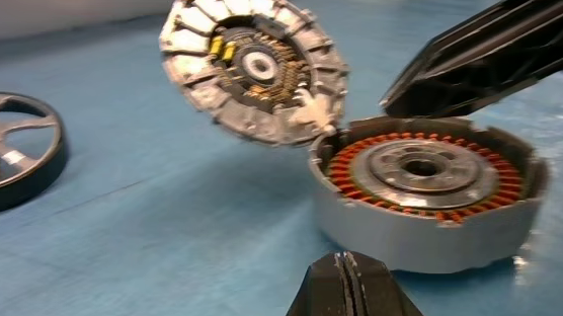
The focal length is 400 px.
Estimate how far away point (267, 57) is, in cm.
19.5
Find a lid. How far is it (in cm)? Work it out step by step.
Pixel: (251, 60)
Opposite edges: (167, 19), (343, 107)
Size in pixels = sqrt((343 - 167)^2 + (107 - 19)^2) = 197 px
Real size ≈ 8.9 cm
Distance = focal length * real size / size in pixels = 400 * 8.9 / 197 = 18.1 cm
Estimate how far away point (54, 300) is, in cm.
15.1
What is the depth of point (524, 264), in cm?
16.3
